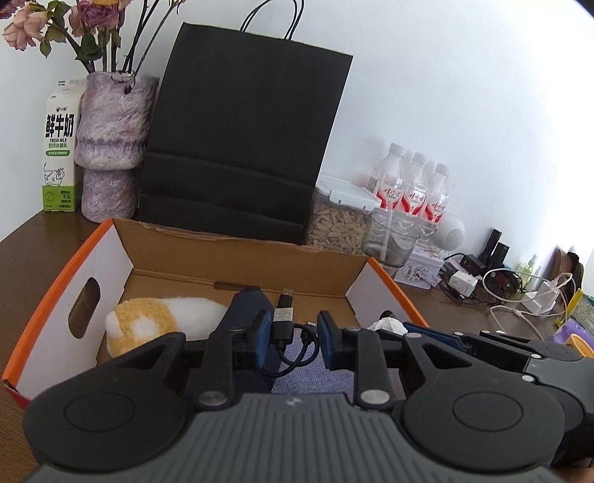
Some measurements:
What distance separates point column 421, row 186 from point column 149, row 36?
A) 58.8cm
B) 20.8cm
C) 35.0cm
A)
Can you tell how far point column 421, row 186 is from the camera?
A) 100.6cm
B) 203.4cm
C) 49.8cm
C)
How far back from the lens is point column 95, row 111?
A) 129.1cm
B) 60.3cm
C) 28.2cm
C)
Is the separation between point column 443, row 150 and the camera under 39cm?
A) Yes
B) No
B)
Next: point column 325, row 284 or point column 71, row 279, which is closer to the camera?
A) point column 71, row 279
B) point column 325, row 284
A)
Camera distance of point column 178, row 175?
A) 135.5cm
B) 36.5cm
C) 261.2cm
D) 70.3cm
B)
